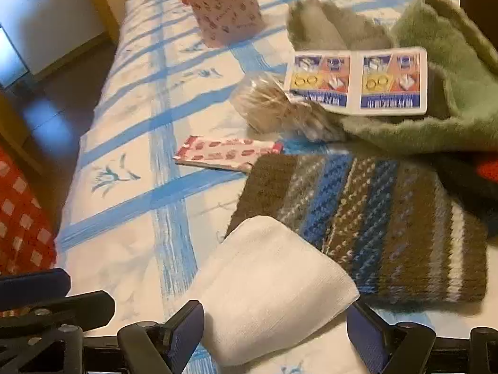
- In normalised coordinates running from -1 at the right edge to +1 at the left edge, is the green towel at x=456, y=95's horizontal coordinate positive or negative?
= negative
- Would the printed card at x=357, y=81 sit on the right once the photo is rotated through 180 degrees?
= no
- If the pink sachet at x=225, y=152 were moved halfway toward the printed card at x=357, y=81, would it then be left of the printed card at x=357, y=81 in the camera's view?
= yes
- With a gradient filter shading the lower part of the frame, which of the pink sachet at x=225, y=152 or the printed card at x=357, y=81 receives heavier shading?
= the pink sachet
